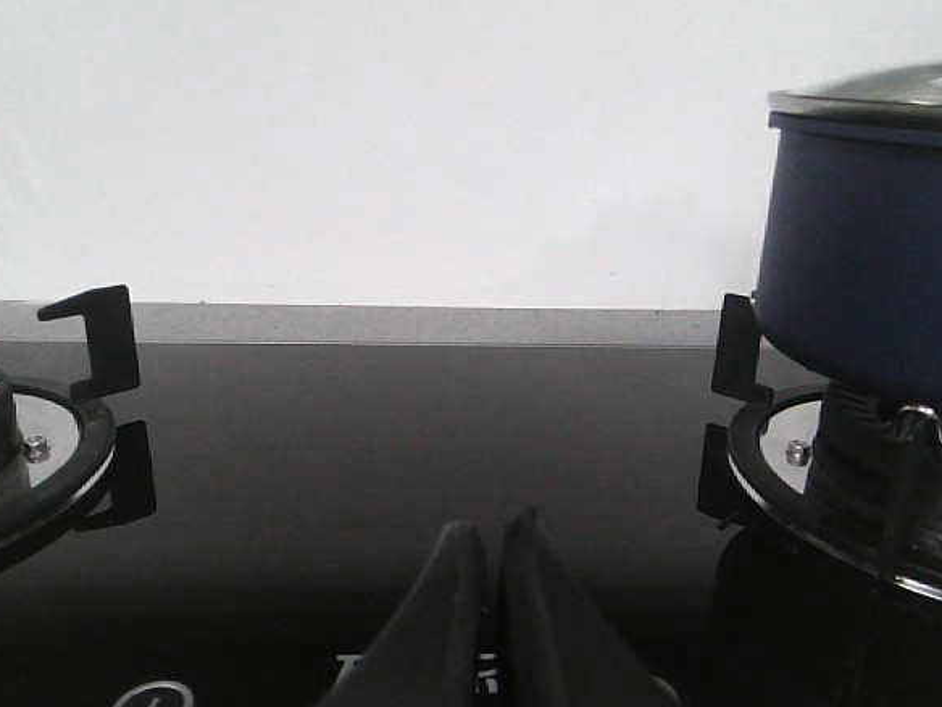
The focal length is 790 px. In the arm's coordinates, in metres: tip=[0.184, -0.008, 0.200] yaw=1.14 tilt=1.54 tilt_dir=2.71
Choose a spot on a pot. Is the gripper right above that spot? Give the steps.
Pot: at (891, 275)
Where the gripper would land: below the image
Gap right in the image ≈ 0.125 m
Gap up in the image ≈ 0.144 m
Image right, in the arm's axes = (cos(yaw), sin(yaw)) = (cos(1.14), sin(1.14)) = (0.418, 0.909)
Image up, in the arm's axes = (-sin(yaw), cos(yaw)) = (-0.909, 0.418)
Move = gap right × image right + gap up × image up = 0.125 × (0.418, 0.909) + 0.144 × (-0.909, 0.418) = (-0.079, 0.174) m
New position = tip + move = (0.184, -0.008) + (-0.079, 0.174) = (0.105, 0.166) m
Distance to move = √((-0.079)² + 0.174²) = 0.191 m
Lined up (within 0.02 m)? 0.191 ≥ 0.02, so no
